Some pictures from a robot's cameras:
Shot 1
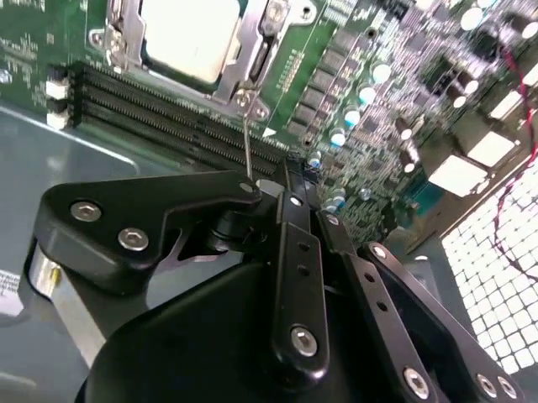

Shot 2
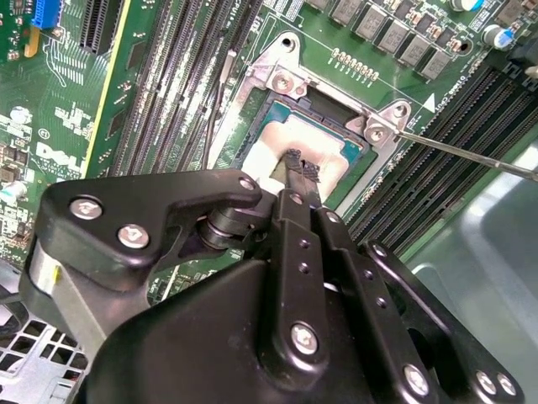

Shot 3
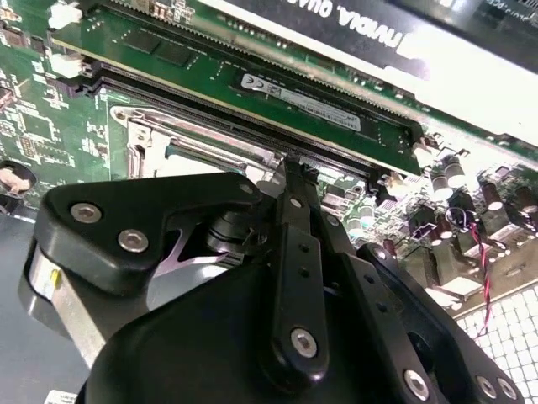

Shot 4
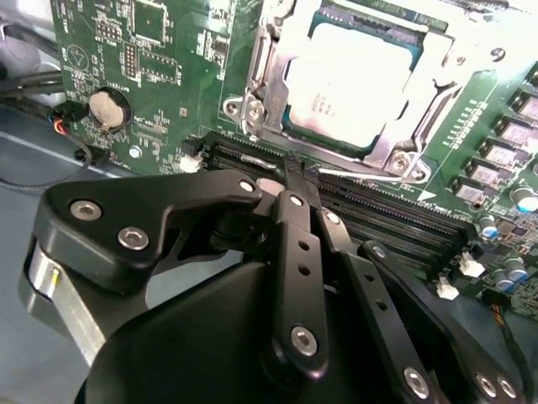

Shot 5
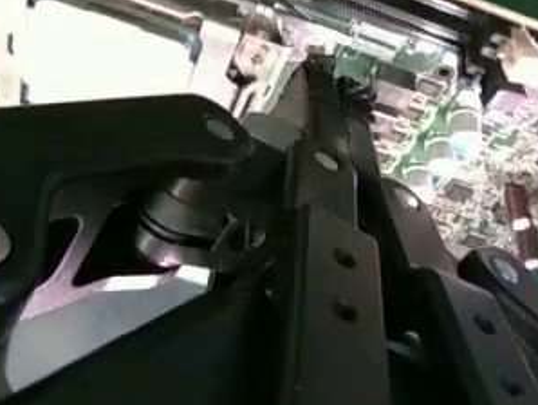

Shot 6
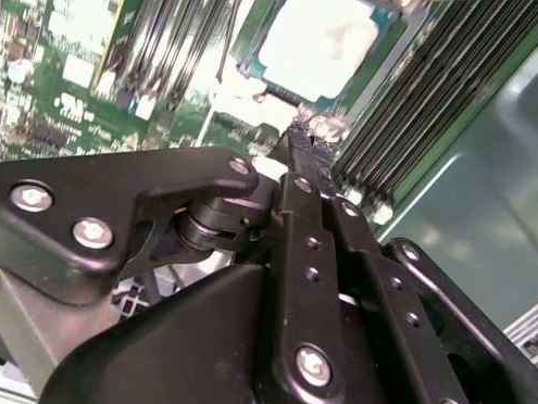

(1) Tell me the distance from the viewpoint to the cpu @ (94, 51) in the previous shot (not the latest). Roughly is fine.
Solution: 7 inches.
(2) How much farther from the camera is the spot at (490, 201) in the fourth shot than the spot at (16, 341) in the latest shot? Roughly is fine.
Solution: 3 inches.
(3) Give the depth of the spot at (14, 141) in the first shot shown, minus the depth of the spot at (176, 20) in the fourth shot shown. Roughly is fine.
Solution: 2 inches.
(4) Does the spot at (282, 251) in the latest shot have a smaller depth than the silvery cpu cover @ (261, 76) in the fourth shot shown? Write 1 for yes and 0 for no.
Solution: 1
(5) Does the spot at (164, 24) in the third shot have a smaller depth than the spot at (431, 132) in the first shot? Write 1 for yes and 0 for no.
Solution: 1
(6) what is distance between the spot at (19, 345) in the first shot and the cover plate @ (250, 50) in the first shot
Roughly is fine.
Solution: 6 inches.
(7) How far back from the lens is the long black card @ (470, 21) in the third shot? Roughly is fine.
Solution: 2 inches.
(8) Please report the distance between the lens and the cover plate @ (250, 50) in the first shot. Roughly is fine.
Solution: 6 inches.
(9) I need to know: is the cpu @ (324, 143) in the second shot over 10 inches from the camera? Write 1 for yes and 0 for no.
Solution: 0
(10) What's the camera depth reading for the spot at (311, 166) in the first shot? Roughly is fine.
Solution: 6 inches.
